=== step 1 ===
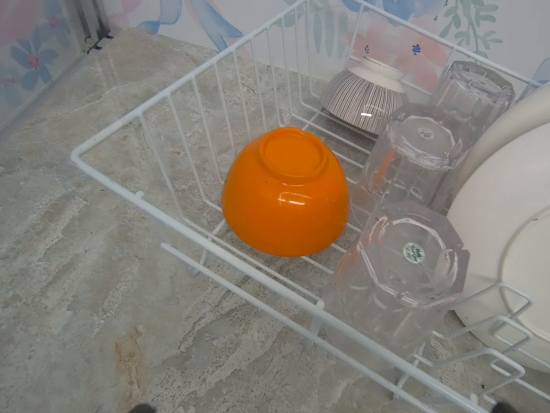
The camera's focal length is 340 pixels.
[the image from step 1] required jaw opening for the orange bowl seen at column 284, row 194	0.107 metres
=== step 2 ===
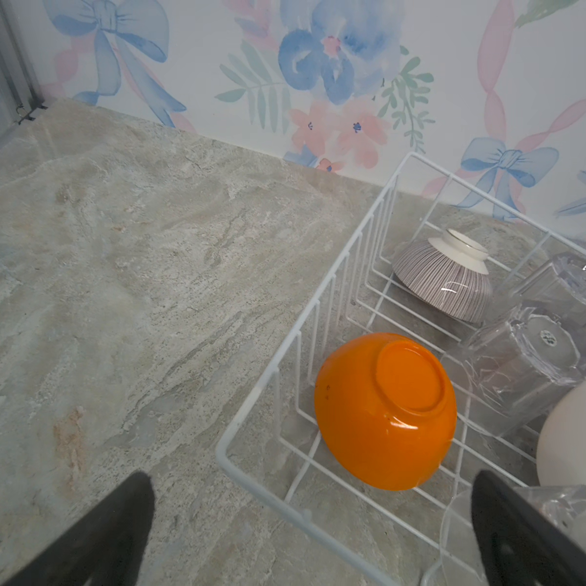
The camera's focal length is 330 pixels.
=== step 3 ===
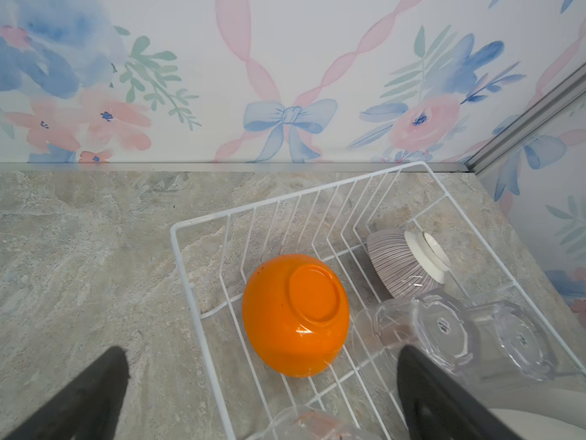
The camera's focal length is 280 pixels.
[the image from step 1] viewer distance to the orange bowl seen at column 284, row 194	0.264 metres
